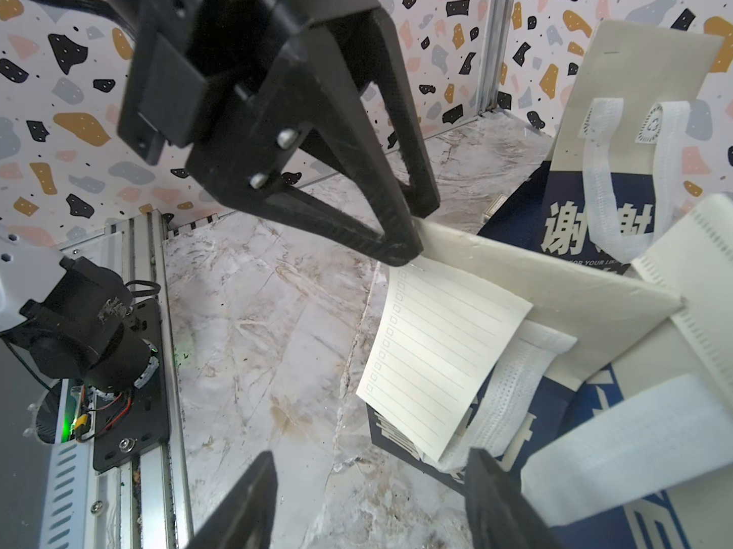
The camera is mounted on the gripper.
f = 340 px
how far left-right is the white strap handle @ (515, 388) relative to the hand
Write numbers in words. Right by eight centimetres
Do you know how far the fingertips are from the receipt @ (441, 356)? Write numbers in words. Twelve centimetres
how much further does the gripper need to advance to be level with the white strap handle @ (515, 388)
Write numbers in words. Nine centimetres
